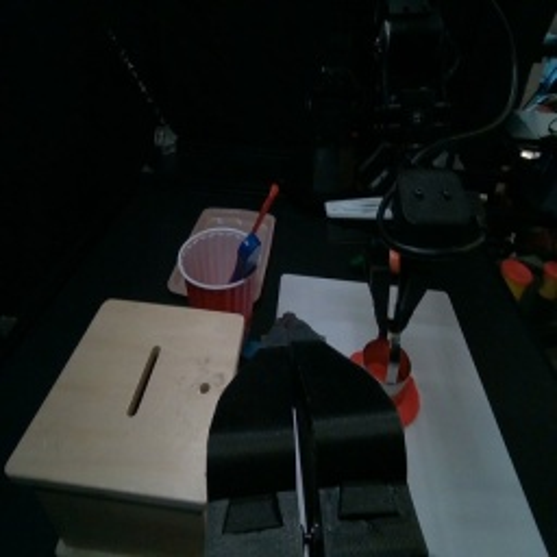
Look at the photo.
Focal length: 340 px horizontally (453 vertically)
I'd like the distance from the camera to the surface at (501, 471). Roughly is fine. Don't use digits.
thirty-five centimetres
I'd like the distance from the camera to the surface at (370, 360). Roughly is fine. Don't use digits.
thirty-nine centimetres
How far is the surface at (77, 442) from where the picture was taken? Roughly is fine. Don't use digits.
twenty-three centimetres
Estimate depth: the surface at (231, 175). Roughly is fine. Don't use digits.
seventy-five centimetres
Tell me how far into the scene the surface at (434, 303) sits, measured from the camera. Roughly is fine. Don't use digits.
fifty-one centimetres
If you measured straight from the surface at (501, 471) to the surface at (231, 175) with a ruler, what would you get? Roughly is fine. Don't use digits.
sixty-one centimetres
In this picture, how far from the camera is the surface at (325, 305)? Roughly is fine. Don't use digits.
fifty centimetres
